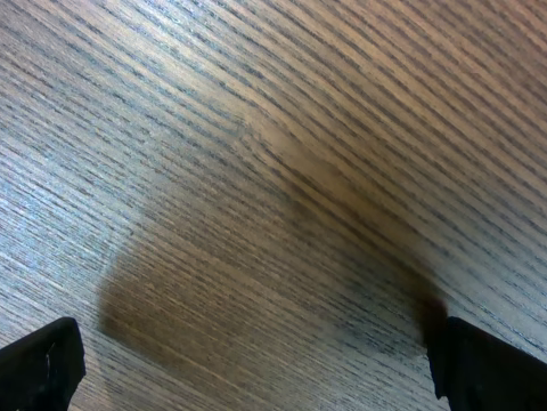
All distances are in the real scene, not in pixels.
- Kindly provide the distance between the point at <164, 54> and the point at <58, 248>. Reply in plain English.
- 59 mm or so.
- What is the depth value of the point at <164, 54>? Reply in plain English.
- The camera is 86 mm from the point at <164, 54>.
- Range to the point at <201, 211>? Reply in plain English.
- Around 95 mm.
